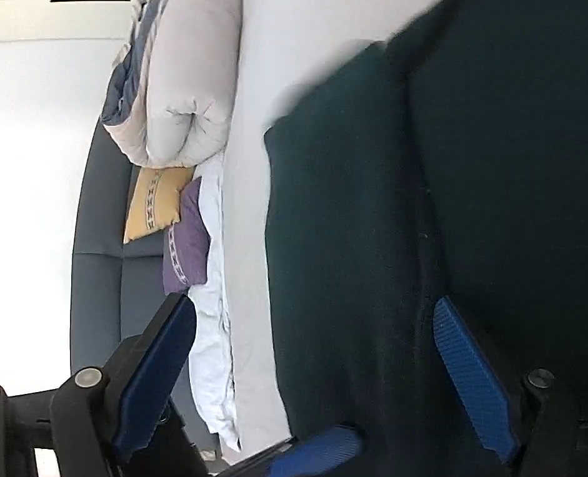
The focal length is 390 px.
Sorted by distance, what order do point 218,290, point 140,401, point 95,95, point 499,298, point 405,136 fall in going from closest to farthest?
point 140,401 < point 499,298 < point 405,136 < point 218,290 < point 95,95

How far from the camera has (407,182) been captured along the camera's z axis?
0.436 ft

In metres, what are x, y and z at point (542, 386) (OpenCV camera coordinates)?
(0.053, 0.034, 0.067)

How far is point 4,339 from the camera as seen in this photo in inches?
60.54

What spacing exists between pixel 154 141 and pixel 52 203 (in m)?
1.06

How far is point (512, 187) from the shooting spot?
0.10 m

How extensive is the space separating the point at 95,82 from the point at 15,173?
29.48 inches

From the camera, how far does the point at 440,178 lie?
125 mm

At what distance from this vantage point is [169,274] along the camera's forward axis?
1.41 meters

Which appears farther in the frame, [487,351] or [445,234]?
[445,234]

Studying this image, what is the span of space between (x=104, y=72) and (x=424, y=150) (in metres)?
2.48

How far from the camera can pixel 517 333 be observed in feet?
0.32

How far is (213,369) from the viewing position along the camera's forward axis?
1.13 m

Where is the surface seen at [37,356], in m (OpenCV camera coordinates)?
(-1.297, 0.637, 1.563)

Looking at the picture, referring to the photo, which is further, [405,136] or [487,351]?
[405,136]

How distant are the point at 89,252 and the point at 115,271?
0.16m

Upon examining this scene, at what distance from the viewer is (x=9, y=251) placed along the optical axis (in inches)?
64.45

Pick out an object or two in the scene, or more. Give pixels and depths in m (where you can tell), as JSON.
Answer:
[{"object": "yellow cushion", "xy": [153, 204], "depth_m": 1.447}, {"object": "garment", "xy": [543, 201]}, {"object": "purple cushion", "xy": [187, 251], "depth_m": 1.322}, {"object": "rolled white duvet", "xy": [194, 76], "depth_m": 0.986}, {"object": "dark grey sofa", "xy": [100, 232], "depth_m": 1.634}]
